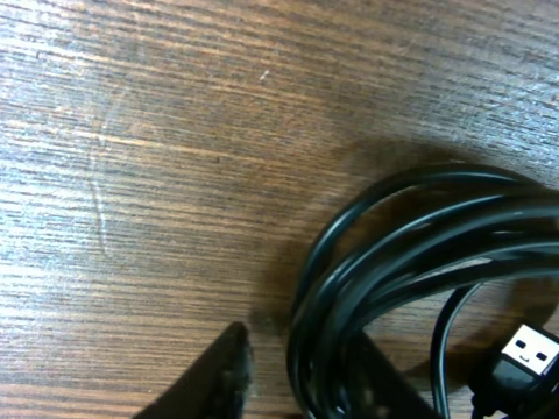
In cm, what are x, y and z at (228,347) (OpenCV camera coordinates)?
(-1.0, 2.8, 7.8)

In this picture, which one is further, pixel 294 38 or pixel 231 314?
pixel 231 314

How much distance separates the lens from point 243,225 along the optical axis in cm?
9.0

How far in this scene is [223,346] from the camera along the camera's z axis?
79 mm

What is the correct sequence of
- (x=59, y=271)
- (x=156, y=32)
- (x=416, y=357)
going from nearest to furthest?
(x=156, y=32)
(x=59, y=271)
(x=416, y=357)

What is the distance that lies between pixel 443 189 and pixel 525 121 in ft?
0.08

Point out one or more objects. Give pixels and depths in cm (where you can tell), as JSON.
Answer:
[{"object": "cables", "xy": [451, 244]}, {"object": "silvery USB plug", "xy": [532, 349], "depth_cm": 10.8}]

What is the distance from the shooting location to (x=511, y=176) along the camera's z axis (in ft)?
0.27

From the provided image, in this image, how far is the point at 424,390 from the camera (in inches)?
4.80

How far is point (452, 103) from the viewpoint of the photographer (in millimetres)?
80

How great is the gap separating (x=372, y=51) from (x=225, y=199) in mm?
44

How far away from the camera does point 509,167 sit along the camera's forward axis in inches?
3.47

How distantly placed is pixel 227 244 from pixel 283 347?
3.7cm

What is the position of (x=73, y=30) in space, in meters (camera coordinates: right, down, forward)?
(-0.037, -0.032, 0.070)

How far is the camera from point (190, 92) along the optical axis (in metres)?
0.08

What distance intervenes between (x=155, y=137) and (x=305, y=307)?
0.162 feet

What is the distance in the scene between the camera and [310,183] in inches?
3.39

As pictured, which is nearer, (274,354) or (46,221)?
(46,221)
